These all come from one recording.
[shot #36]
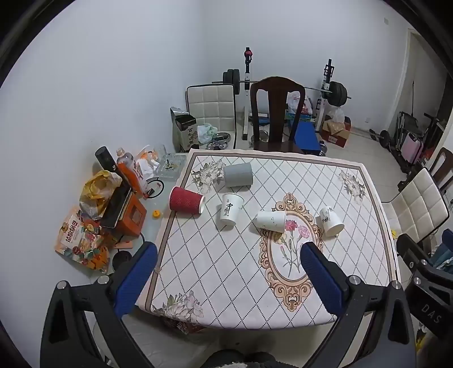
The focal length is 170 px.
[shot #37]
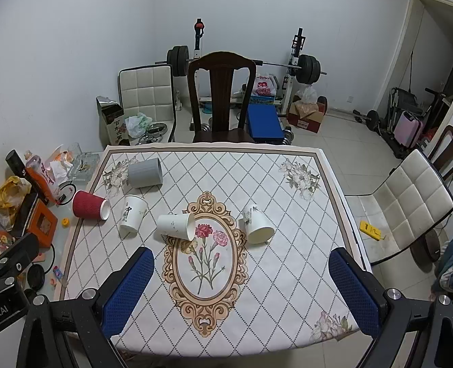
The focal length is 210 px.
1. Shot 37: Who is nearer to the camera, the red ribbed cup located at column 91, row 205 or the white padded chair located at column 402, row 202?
the red ribbed cup
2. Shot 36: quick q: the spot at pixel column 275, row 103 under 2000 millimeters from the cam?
yep
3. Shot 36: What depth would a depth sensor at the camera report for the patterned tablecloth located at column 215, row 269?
~480 millimeters
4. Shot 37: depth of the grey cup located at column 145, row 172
~605 millimeters
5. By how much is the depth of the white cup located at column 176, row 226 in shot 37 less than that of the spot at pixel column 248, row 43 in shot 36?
1016 millimeters
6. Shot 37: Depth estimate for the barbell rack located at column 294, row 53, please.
~1761 millimeters
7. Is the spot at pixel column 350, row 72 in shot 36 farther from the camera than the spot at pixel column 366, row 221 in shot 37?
yep
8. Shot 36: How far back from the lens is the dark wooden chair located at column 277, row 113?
~1199 millimeters
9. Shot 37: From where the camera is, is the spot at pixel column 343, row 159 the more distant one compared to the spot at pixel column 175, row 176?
yep
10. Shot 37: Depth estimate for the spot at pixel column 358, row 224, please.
~925 millimeters
